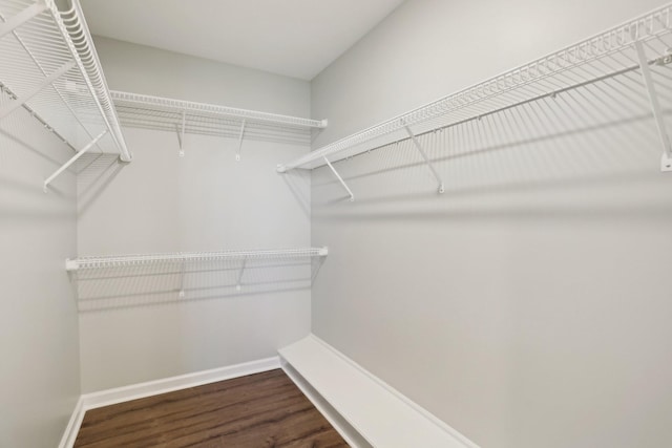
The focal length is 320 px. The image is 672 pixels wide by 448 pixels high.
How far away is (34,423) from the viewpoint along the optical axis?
1283 millimetres

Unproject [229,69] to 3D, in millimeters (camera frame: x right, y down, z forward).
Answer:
(-825, -1195, 2488)

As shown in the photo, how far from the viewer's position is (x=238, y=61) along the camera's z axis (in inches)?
96.6

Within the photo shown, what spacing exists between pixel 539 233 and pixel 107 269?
8.08ft

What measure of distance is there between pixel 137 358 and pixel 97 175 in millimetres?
1268

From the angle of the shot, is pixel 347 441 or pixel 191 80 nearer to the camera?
pixel 347 441

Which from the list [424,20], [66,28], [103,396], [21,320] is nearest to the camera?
[66,28]

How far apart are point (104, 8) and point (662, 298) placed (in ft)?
9.21

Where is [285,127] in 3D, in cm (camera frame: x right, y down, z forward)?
(-43, -81, 270)

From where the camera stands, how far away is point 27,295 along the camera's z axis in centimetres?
129

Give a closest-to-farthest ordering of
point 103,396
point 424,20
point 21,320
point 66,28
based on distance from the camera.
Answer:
point 66,28 → point 21,320 → point 424,20 → point 103,396

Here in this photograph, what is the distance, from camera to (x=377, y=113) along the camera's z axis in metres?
1.99

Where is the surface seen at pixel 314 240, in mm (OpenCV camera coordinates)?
(-184, 144, 2754)

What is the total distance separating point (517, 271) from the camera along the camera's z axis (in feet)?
4.08

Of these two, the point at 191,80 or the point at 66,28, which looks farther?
the point at 191,80

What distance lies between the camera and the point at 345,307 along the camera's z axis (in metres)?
2.34

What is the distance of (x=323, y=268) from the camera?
262 centimetres

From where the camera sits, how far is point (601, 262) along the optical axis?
1.01 metres

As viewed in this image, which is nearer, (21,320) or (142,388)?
(21,320)

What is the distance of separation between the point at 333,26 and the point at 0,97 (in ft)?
5.47

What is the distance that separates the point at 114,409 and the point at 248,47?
2573 mm

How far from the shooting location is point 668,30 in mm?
634

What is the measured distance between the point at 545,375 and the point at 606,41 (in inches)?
41.9
